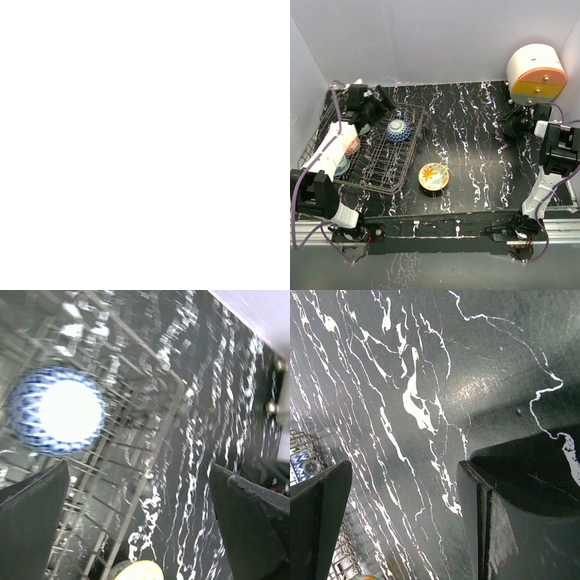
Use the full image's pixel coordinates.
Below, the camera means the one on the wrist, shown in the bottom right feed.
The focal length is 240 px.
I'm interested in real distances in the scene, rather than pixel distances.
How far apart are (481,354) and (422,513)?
157 millimetres

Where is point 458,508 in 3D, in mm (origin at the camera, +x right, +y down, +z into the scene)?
(17, 55, 176)

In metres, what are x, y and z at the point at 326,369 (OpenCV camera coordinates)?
(-0.130, -0.079, 0.276)

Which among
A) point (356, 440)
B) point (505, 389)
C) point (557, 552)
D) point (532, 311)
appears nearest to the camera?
point (557, 552)

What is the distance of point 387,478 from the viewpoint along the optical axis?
0.827 feet

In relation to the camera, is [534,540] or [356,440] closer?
[534,540]

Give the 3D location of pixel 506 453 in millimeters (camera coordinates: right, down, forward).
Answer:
(37, 10, 127)

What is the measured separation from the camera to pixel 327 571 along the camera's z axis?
0.10 meters

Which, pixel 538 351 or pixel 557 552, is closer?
pixel 557 552

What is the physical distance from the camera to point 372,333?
0.587 ft

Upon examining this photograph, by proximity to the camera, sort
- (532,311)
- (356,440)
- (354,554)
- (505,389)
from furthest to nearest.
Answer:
(354,554) → (356,440) → (505,389) → (532,311)

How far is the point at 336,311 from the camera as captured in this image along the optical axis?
0.21 metres

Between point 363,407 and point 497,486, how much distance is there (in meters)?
0.17

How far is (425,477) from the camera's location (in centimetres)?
19.6

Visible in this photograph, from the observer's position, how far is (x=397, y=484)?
23.9 cm

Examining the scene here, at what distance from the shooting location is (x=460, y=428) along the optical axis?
0.476ft

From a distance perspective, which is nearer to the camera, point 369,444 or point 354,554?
point 369,444

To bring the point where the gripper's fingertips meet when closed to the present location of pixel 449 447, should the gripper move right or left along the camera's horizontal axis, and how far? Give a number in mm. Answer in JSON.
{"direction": "right", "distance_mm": 28}

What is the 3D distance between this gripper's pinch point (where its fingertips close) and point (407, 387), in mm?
56

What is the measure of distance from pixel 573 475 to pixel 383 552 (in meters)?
0.35

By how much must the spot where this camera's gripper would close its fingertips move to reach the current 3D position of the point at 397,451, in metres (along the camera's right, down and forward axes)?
(-0.015, -0.004, 0.066)

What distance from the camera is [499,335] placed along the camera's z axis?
10.6 centimetres

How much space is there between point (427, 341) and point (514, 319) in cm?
5.6

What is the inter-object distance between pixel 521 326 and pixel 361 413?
187mm

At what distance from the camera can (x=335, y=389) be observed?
27.7cm

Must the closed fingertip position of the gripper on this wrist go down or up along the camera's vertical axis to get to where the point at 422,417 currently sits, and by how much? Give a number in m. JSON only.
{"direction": "up", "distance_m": 0.031}
